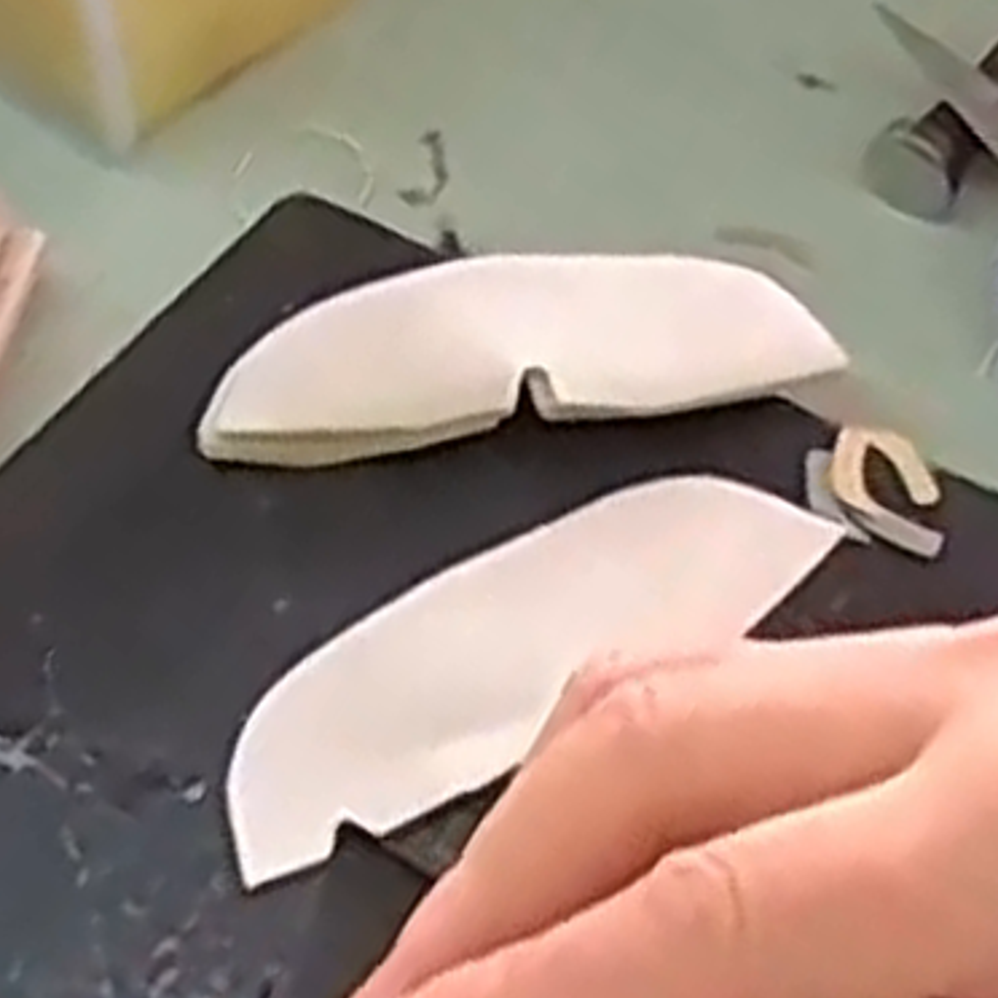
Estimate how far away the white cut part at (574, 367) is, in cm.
53.9
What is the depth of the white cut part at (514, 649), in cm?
48.4
